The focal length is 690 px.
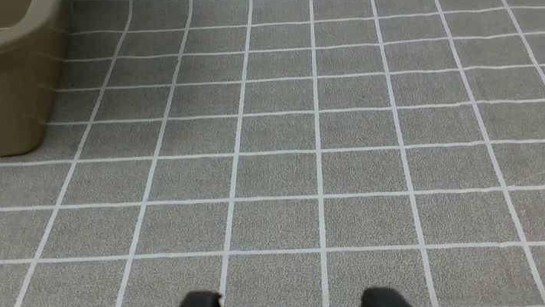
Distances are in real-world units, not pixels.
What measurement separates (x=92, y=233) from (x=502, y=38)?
318 millimetres

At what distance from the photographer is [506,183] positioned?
0.379 meters

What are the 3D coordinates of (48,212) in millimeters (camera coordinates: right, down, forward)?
(-125, 33, 387)

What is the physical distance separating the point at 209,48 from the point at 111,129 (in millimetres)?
115

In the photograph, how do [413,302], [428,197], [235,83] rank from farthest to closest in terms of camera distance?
[235,83]
[428,197]
[413,302]

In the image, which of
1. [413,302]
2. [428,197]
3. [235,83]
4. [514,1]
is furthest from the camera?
[514,1]

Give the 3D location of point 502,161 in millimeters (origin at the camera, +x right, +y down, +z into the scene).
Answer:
(130, 5, 394)

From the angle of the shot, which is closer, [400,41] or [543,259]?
[543,259]

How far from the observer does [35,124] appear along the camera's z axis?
420 millimetres

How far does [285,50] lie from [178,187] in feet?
0.537

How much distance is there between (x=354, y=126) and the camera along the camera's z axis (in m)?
0.431

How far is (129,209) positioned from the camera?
38.5 cm

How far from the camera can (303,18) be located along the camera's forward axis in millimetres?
547

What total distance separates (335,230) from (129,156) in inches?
5.54

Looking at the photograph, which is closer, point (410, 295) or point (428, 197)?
point (410, 295)

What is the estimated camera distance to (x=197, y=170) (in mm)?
409

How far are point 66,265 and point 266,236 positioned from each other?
104 mm

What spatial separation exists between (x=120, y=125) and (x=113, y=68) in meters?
0.075

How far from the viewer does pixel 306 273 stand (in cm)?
33.7

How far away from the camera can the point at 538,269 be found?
32.8cm

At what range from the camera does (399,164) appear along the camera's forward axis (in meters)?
0.398

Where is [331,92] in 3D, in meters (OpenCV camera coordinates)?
(0.039, -0.041, 0.463)
